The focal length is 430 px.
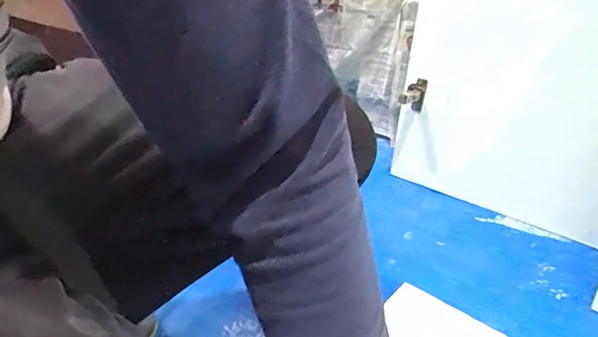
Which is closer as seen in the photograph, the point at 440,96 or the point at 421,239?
the point at 421,239

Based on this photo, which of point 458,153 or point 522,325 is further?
point 458,153

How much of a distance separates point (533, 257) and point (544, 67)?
0.393 metres

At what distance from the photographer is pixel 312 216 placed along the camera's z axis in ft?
0.764

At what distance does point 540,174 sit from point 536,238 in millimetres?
497

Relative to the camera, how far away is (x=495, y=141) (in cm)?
112.4

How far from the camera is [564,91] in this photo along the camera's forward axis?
34.66 inches

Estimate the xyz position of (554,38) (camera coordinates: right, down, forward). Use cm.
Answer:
(43.3, -22.1, 73.6)

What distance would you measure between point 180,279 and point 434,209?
59.0 cm

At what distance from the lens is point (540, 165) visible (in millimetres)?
1099

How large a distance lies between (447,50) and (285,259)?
0.867 meters

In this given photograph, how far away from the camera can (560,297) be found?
0.586 m

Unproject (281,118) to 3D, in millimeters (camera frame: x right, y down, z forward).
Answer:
(-8, -24, 205)

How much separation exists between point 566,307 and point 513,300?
0.205ft

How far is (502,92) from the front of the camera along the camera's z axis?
0.990 metres

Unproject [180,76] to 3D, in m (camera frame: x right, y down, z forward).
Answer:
(-0.055, -0.042, 0.200)

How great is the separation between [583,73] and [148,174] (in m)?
0.840

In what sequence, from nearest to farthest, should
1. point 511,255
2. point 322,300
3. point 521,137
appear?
point 322,300, point 511,255, point 521,137

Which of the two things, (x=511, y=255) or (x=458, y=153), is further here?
(x=458, y=153)

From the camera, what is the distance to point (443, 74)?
1055mm

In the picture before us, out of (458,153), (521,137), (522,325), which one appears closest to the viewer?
(522,325)

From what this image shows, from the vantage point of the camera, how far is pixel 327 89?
21.2 centimetres

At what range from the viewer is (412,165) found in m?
0.969
